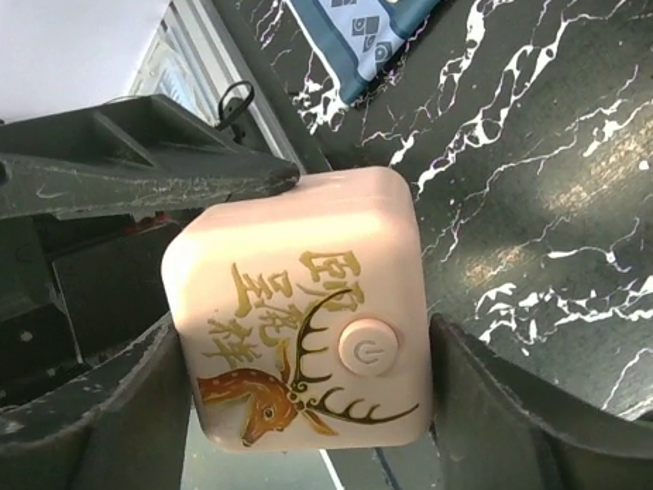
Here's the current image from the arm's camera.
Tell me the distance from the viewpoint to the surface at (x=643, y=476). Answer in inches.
2.0 inches
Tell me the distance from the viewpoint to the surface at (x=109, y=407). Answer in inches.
3.2 inches
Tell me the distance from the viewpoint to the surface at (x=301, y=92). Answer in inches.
21.3 inches
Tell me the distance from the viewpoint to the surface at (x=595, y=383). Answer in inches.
13.7 inches
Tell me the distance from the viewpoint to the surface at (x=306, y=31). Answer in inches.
20.8 inches
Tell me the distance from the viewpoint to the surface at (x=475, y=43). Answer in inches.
15.9 inches
